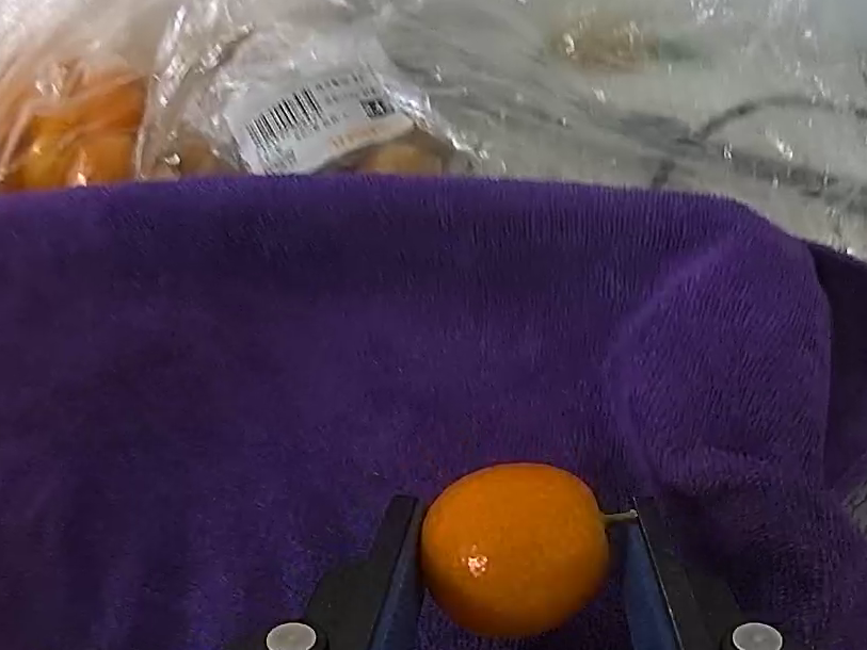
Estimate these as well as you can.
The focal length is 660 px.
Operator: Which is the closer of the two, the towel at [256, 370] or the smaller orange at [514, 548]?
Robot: smaller orange
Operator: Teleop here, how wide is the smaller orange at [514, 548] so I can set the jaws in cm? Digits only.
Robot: 3.2
